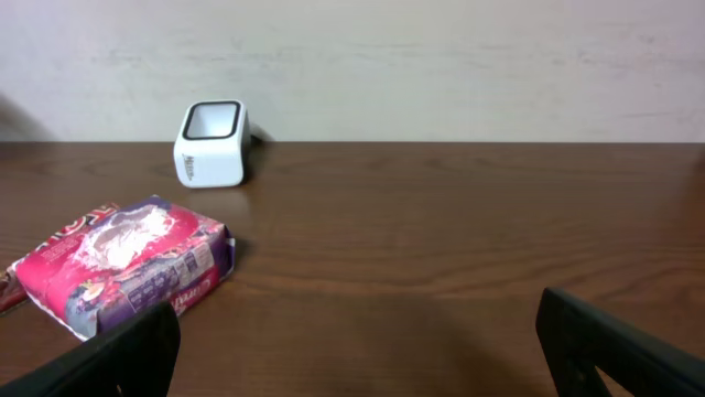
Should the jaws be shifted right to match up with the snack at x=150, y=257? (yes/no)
no
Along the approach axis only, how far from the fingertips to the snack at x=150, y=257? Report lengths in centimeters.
16.3cm
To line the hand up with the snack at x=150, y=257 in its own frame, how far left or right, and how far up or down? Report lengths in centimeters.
left by 15.8cm, down by 8.9cm
